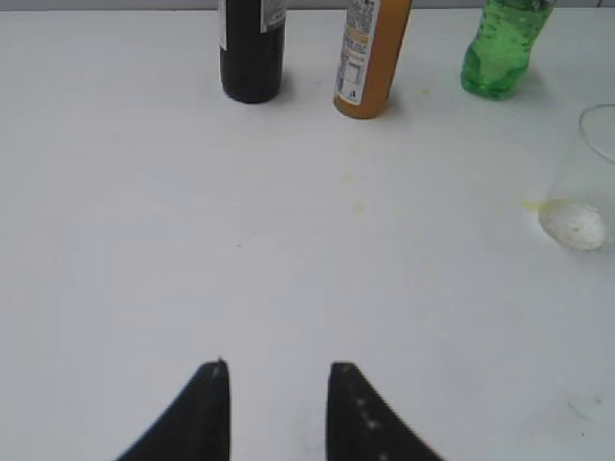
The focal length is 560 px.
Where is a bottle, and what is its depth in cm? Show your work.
Position in the image: (376, 23)
Endpoints: (342, 50), (396, 62)
Size in pixels = √((396 − 342)² + (62 − 50)²) = 55 px
Physical size ≈ 4.8 cm
Distance from the camera = focal length × physical size / size in pixels = 560 × 4.8 / 55 = 48.9 cm
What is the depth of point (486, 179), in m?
0.48
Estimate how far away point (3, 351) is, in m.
0.35
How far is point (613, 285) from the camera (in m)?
0.41
